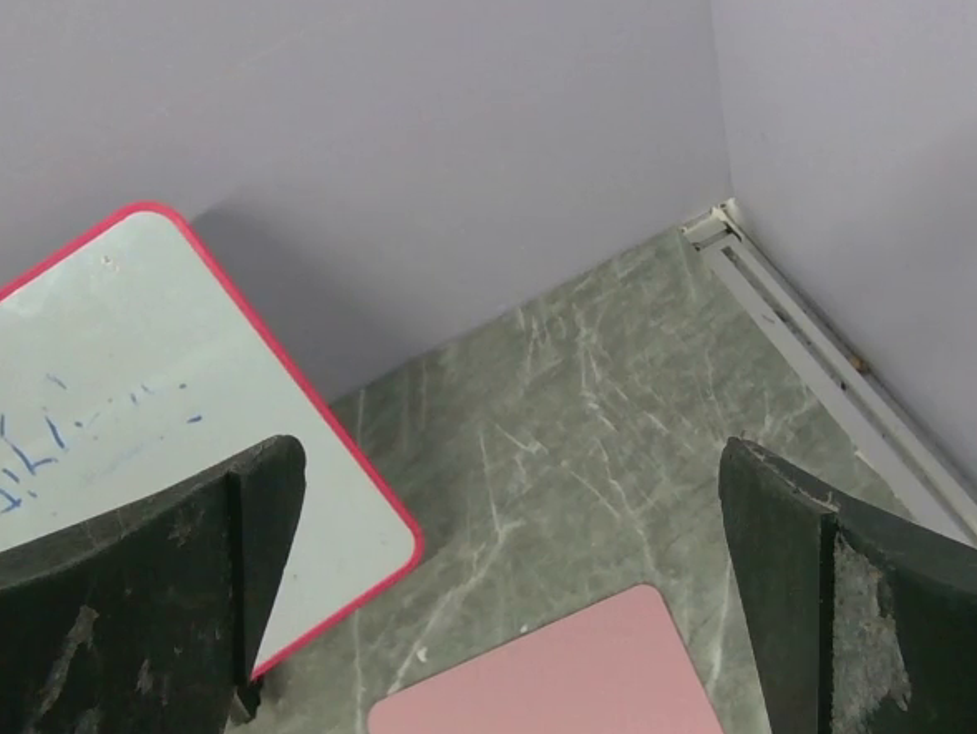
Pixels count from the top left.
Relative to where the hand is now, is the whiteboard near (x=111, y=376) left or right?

left

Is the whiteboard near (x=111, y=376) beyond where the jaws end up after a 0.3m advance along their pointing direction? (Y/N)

N

